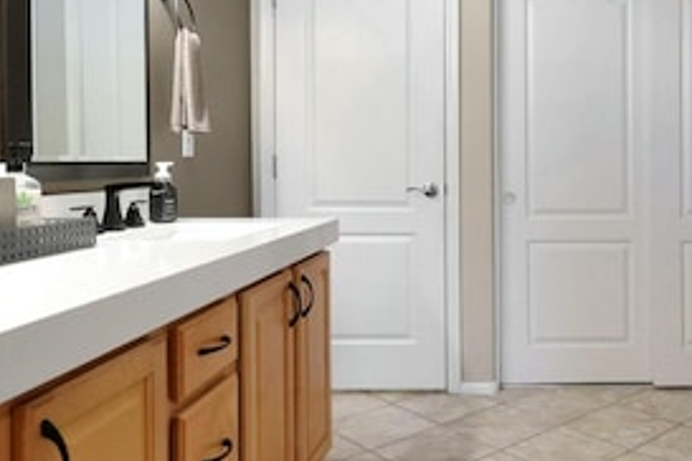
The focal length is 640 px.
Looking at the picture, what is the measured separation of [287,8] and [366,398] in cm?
175

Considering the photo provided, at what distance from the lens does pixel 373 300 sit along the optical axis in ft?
9.84

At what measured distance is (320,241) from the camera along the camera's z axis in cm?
191

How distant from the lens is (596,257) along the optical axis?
9.20ft

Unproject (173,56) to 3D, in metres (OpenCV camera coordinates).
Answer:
(-0.54, -0.59, 2.29)

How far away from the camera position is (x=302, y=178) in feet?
9.83

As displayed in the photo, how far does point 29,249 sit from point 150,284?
486 mm

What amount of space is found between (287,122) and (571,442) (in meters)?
1.78

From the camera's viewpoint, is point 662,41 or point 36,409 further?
point 662,41

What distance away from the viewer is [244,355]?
4.88 ft

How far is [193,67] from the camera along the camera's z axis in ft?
7.21

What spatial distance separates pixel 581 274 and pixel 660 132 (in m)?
0.74

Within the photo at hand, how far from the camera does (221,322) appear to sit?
53.7 inches

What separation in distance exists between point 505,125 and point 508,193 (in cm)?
31

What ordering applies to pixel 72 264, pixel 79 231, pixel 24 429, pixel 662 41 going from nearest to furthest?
pixel 24 429 → pixel 72 264 → pixel 79 231 → pixel 662 41

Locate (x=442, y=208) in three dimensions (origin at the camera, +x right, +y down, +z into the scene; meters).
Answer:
(0.45, -0.10, 2.88)

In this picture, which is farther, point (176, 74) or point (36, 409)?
point (176, 74)

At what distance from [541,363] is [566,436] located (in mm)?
547

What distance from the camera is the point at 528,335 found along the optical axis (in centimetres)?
292

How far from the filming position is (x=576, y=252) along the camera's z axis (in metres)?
2.83

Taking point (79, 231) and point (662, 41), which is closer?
point (79, 231)

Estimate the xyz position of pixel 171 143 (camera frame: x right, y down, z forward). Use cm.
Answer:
(-55, -31, 234)

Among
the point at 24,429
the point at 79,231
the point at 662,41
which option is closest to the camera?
the point at 24,429
